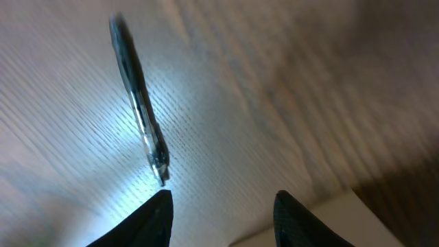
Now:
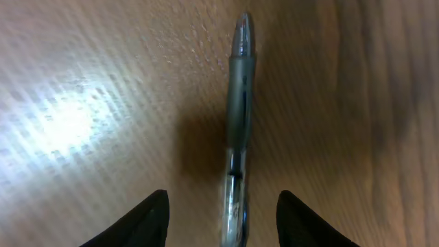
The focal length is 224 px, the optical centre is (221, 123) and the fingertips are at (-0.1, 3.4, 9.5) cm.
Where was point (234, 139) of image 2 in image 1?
[127, 86]
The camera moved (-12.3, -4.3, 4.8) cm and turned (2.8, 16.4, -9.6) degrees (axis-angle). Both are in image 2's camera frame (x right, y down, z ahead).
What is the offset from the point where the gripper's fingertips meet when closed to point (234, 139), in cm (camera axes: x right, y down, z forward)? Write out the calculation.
Same point in image 1: (127, 86)
Lens distortion: small
Corrected for the turn = (127, 86) rotated by (-2.8, -16.4, 9.6) degrees = (49, 68)
Parallax in x = 49 - 234 = -185 px
Pixels from centre = 49 - 221 = -172 px
Depth = (focal length * move right - pixels from centre * move ahead) / parallax = (224 * (-12.3) - (-172) * 4.8) / (-185) = (-2755.2 - (-825.6)) / (-185) = -1929.6 / (-185) = 10.4 cm
Right of the camera = (x - centre x) * depth / focal length = (234 - 221) * 10.4 / 224 = 0.6 cm
Down from the camera = (y - centre y) * depth / focal length = (139 - 123) * 10.4 / 224 = 0.7 cm
From the fingertips = (right, down, depth) - fingertips = (0.6, 0.7, 10.4) - (-0.1, 3.4, 9.5) = (0.7, -2.7, 0.9) cm
Between the fingers? no
